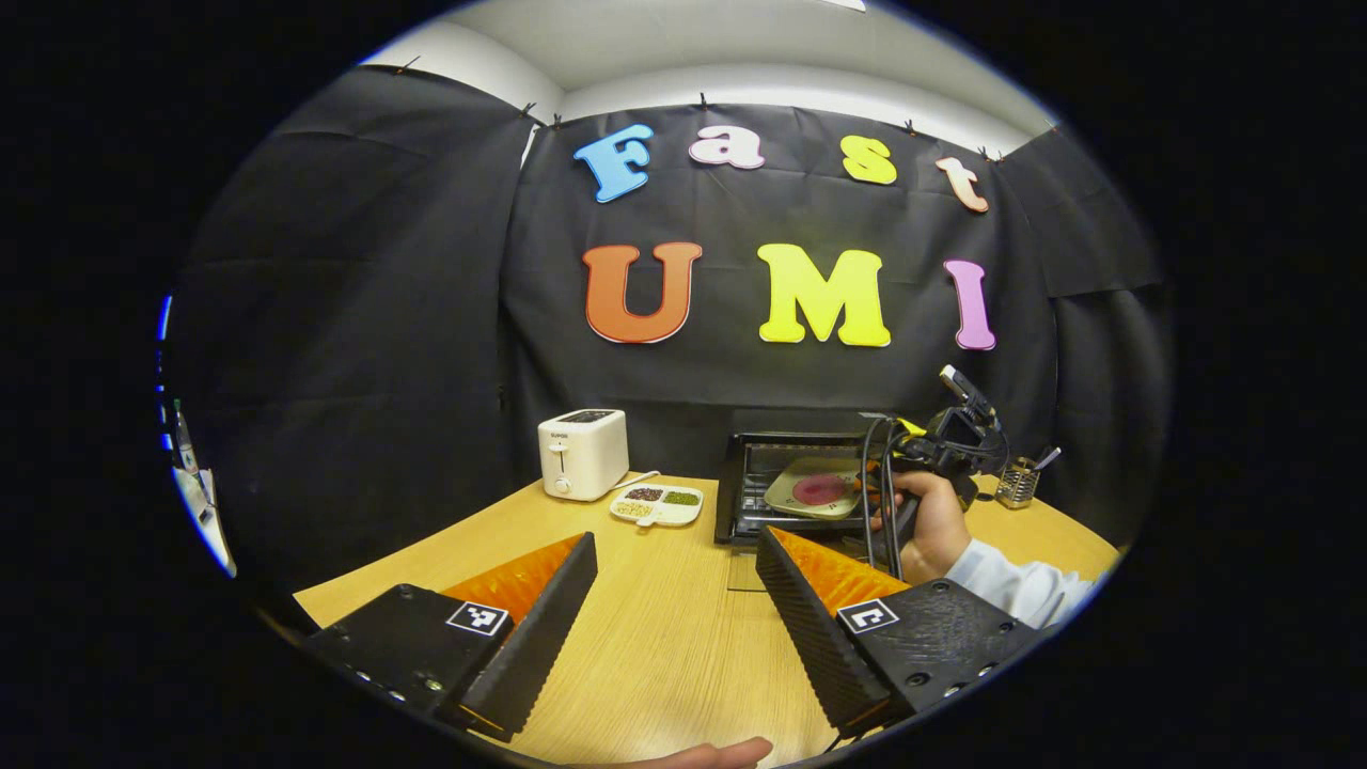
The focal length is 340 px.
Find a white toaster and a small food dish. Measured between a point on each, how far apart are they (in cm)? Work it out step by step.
White toaster: at (581, 439), depth ~ 55.3 cm
Small food dish: at (666, 505), depth ~ 55.5 cm
Offset across the image ~ 19.4 cm
Depth offset = 55.5 - 55.3 = 0.2 cm
Straight-line distance = sqrt(offset across the image**2 + depth offset**2) = sqrt(19.4**2 + 0.2**2) = 19.4 cm
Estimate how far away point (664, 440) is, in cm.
81.5
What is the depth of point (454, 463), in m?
0.686
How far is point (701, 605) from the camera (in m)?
0.307
